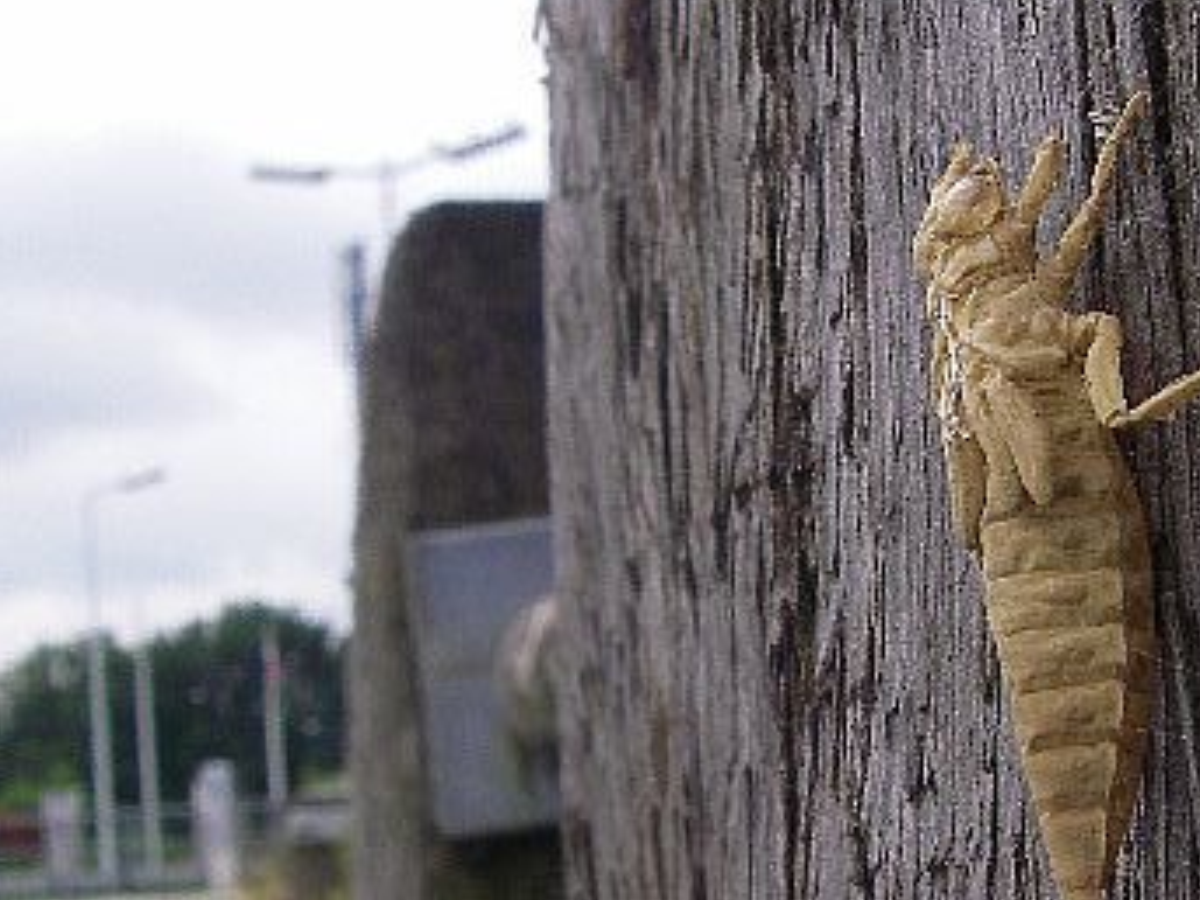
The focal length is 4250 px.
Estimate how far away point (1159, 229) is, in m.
0.861
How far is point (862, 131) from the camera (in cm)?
96.6
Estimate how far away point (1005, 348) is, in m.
0.873
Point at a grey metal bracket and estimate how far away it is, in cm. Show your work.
Location: (484, 674)
Edges: (477, 527), (495, 831)
Apparent span = √((495 - 477)² + (831 - 527)²) = 305 px
Physical span ≈ 12.0 cm
Depth = focal length · physical span / apparent span = 4250 · 12.0 / 305 = 167.2 cm
